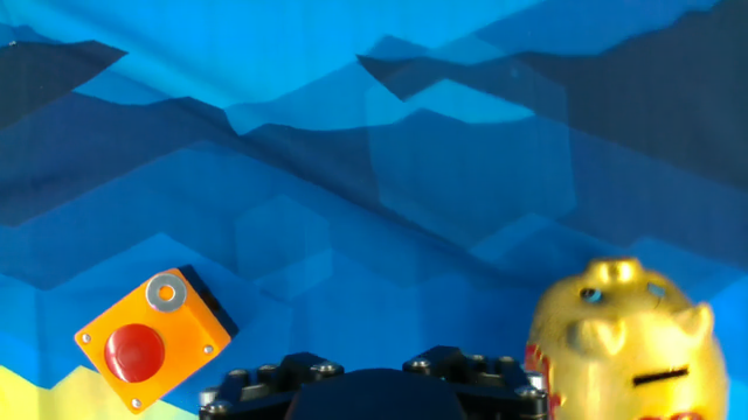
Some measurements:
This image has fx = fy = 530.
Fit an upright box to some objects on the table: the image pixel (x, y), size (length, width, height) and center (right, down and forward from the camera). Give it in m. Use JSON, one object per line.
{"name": "orange button box", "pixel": [170, 327], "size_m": [0.082, 0.072, 0.077], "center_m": [-0.157, 0.092, 0.396]}

